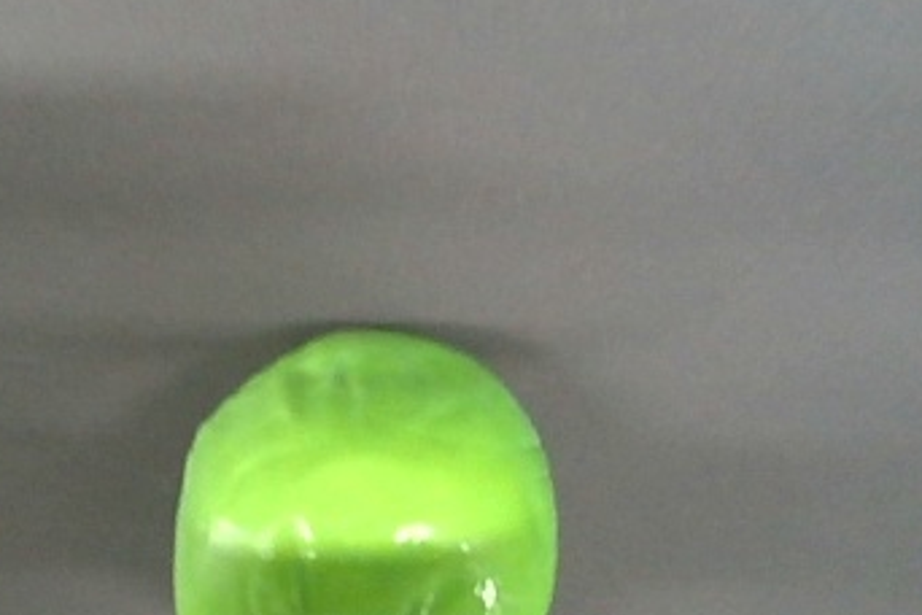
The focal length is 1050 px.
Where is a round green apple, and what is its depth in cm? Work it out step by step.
Position in the image: (367, 505)
Edge pixels: (176, 543), (554, 543)
Span in pixels = 554 − 176 = 378 px
Physical span ≈ 6.9 cm
Distance from the camera = focal length × physical span / span in pixels = 1050 × 6.9 / 378 = 19.2 cm
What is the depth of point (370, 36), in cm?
20.8
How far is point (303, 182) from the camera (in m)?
0.220
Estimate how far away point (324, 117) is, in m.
0.215
